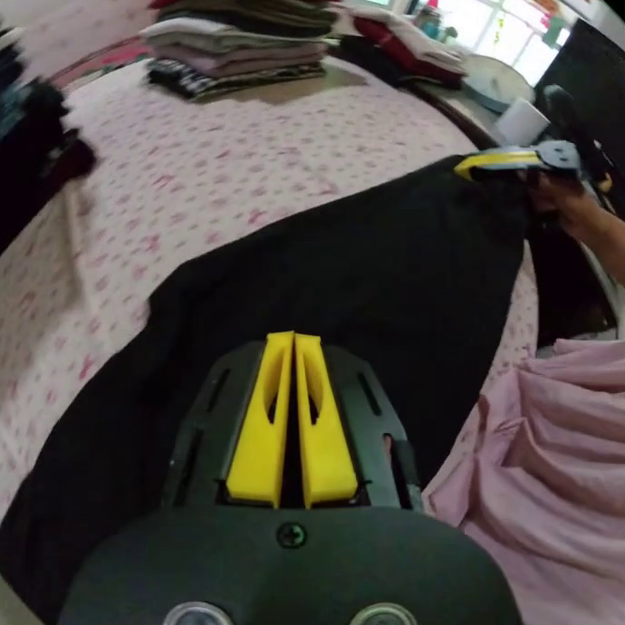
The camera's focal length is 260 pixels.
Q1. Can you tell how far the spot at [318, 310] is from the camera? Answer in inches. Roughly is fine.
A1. Depth: 11 in.

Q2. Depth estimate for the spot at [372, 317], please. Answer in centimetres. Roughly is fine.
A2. I'd say 28 cm.

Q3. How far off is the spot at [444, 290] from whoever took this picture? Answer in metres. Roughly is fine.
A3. It's roughly 0.32 m from the lens.

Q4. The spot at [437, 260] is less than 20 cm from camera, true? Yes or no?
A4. no

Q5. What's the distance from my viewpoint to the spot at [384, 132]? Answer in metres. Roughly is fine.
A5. That's 0.48 m.

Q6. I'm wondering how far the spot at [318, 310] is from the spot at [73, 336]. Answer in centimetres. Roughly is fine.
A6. It's about 29 cm.

